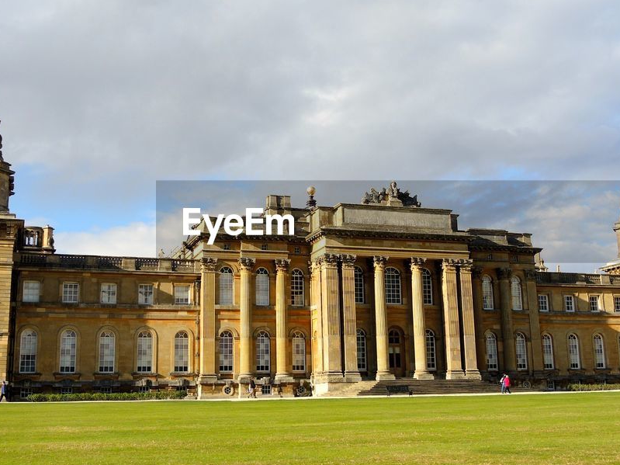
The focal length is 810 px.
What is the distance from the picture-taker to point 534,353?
209ft

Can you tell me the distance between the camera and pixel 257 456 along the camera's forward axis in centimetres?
1545

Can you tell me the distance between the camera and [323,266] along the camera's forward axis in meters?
55.4

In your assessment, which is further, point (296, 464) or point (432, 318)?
point (432, 318)

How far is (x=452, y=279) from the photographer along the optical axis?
5831 centimetres

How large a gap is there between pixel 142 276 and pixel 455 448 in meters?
43.1

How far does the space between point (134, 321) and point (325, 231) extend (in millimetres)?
14674

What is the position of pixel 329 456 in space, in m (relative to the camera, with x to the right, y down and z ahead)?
(0.37, 4.24, 15.31)

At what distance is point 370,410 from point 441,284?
29656 millimetres

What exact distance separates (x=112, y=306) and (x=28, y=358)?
6.38m

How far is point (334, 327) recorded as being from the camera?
55.1m

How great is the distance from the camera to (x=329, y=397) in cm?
5103

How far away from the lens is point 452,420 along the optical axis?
2444 centimetres

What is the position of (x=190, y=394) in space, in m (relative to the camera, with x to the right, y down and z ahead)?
(-8.11, 11.01, 54.89)

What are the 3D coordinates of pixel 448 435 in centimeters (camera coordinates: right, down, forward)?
(332, 484, 1939)

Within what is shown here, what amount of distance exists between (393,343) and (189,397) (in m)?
15.3

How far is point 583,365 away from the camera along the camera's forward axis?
223 feet

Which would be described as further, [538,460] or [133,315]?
[133,315]

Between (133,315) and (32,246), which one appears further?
(32,246)

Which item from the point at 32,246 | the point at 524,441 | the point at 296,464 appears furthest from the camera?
the point at 32,246

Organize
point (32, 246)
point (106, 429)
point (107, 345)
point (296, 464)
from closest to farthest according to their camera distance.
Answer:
1. point (296, 464)
2. point (106, 429)
3. point (107, 345)
4. point (32, 246)

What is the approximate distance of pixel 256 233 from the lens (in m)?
56.6

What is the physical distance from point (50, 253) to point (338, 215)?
69.1 ft
